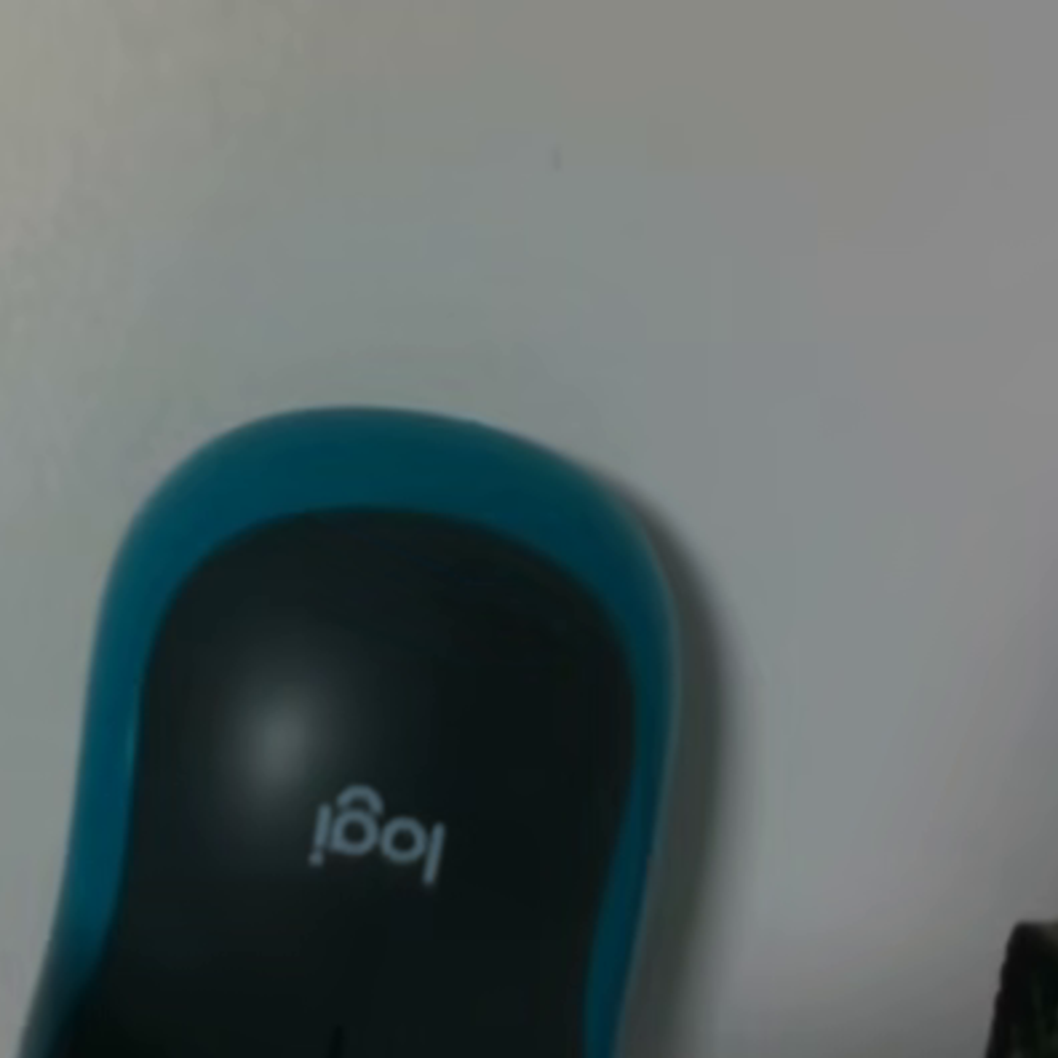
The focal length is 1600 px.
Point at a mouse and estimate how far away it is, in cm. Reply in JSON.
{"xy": [319, 1048], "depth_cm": 13.6}
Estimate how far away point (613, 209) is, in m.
0.157
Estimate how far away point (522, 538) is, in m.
0.137
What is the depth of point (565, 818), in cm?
13.3
